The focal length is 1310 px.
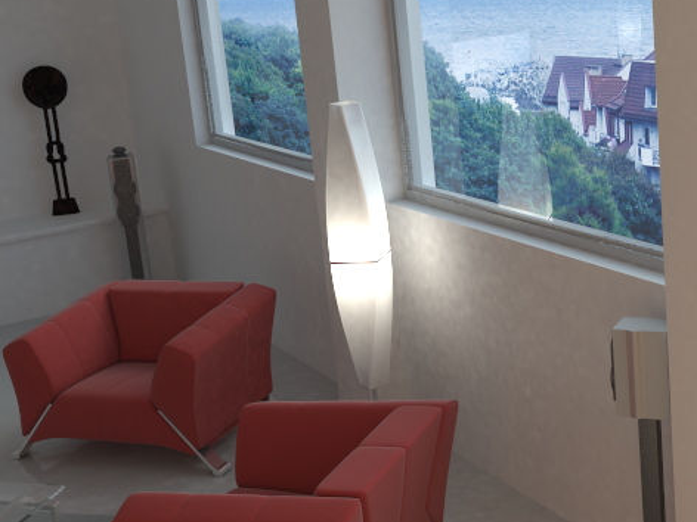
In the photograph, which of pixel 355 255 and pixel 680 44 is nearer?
pixel 680 44

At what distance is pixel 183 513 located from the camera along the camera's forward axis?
4.50 m

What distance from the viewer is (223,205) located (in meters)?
8.77

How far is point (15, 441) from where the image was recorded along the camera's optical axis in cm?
724

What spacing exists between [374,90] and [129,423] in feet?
6.74

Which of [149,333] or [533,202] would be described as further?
[149,333]

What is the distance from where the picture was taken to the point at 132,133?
1036 centimetres

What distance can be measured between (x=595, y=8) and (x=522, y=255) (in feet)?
3.68

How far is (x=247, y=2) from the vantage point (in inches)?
316

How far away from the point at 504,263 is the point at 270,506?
176cm

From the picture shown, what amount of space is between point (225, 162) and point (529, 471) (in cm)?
357

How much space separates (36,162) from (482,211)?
202 inches

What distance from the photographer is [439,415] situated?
499 centimetres

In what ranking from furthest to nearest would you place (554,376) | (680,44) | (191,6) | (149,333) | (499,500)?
(191,6)
(149,333)
(499,500)
(554,376)
(680,44)

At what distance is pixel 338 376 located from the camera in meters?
7.05

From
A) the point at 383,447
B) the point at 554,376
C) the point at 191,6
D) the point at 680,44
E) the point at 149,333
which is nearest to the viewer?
the point at 680,44

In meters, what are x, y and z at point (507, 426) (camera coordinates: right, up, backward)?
(0.72, -0.75, -5.92)

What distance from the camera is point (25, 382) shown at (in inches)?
267

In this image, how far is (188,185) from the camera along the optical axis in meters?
9.37

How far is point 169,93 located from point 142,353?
274 centimetres

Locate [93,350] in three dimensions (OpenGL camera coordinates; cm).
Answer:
(-137, -48, -708)

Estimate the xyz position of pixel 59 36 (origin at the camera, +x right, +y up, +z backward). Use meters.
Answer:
(-2.19, 1.71, -9.98)

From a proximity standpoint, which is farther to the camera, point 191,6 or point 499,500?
point 191,6
